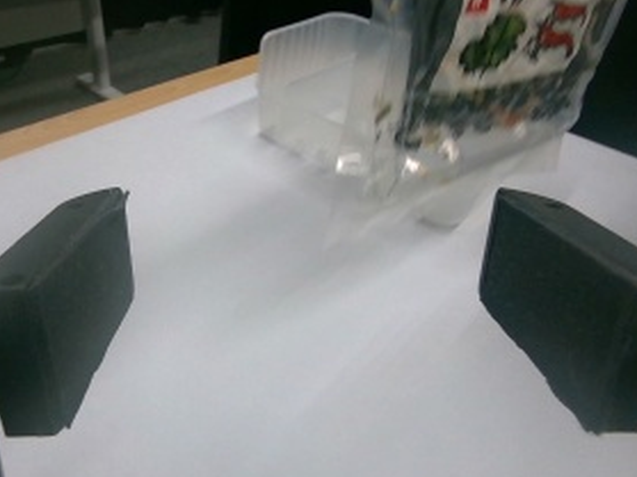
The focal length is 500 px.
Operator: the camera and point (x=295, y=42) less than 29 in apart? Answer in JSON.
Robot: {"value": true}
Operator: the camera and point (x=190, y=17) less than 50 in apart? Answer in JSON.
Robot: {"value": false}
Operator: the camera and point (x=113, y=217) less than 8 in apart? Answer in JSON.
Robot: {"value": true}
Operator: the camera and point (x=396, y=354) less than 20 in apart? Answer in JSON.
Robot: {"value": true}
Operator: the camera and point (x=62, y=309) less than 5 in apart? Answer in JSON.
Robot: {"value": true}
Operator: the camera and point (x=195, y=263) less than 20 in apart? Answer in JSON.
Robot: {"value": true}
